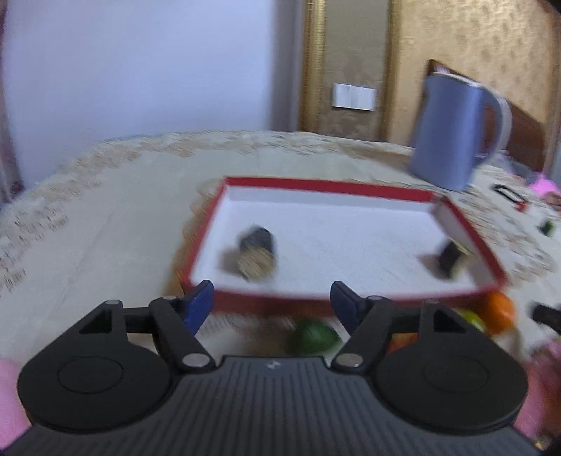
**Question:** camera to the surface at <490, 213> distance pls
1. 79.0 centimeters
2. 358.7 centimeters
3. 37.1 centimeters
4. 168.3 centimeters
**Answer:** 3.

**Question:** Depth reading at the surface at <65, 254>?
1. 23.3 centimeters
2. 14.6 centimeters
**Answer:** 1.

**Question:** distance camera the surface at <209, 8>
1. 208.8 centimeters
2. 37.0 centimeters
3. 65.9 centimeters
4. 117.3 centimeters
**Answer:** 3.

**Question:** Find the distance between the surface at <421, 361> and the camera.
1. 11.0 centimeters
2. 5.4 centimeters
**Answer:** 2.

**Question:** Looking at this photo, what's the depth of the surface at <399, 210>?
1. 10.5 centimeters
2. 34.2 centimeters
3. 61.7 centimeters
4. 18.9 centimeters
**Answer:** 2.

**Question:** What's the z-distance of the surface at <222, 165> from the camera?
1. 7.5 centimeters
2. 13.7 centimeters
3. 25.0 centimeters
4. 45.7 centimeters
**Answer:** 4.

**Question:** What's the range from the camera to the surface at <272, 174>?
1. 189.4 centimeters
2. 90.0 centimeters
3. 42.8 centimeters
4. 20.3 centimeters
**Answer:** 3.

